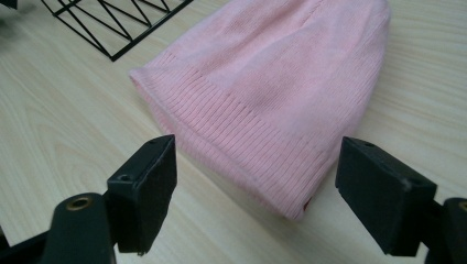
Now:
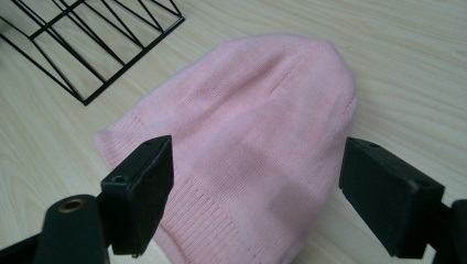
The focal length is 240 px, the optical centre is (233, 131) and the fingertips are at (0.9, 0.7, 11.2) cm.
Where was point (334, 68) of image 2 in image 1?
out of view
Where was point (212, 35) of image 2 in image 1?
out of view
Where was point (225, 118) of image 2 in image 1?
[258, 49]
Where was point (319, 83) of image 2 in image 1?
[348, 11]
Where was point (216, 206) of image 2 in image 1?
[258, 118]
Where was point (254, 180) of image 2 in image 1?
[295, 93]
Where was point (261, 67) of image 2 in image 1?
[292, 1]
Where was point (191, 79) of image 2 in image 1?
[225, 14]
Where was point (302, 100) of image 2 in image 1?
[333, 26]
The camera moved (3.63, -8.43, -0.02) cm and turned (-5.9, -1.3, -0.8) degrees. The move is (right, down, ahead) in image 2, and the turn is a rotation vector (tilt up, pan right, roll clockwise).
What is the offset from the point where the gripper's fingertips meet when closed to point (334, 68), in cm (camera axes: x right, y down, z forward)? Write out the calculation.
Same point in image 1: out of view, so can't triangulate
Estimated depth ≈ 18.1 cm
Right of the camera = (x − centre x) × depth / focal length = (334 − 233) × 18.1 / 240 = 7.6 cm
Down from the camera = (y − centre y) × depth / focal length = (68 − 131) × 18.1 / 240 = -4.8 cm
From the fingertips = (right, down, depth) − fingertips = (7.6, -4.8, 18.1) − (0.9, 0.7, 11.2) = (6.7, -5.5, 6.9) cm
Is that point where the fingertips would close? no
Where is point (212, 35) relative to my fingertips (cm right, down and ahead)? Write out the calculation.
Same point in image 1: out of view, so can't triangulate
Estimated depth ≈ 28.2 cm
Right of the camera = (x − centre x) × depth / focal length = (212 − 233) × 28.2 / 240 = -2.5 cm
Down from the camera = (y − centre y) × depth / focal length = (35 − 131) × 28.2 / 240 = -11.3 cm
From the fingertips = (right, down, depth) − fingertips = (-2.5, -11.3, 28.2) − (0.9, 0.7, 11.2) = (-3.4, -12.0, 17.0) cm
Is that point where the fingertips would close? no
